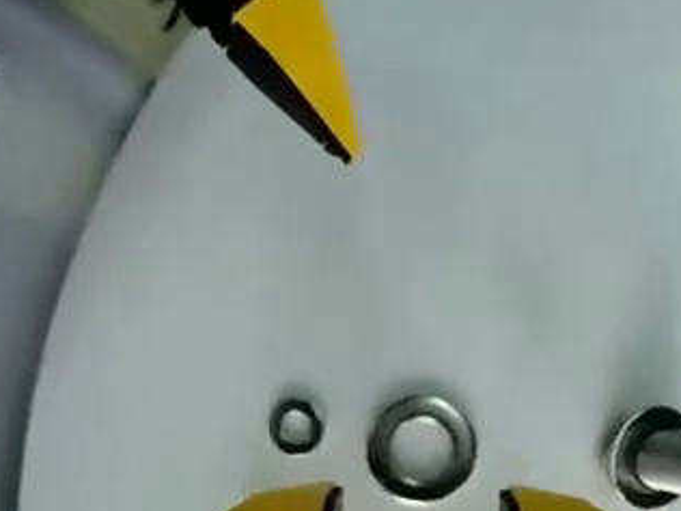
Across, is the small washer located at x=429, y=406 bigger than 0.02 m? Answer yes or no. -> Yes
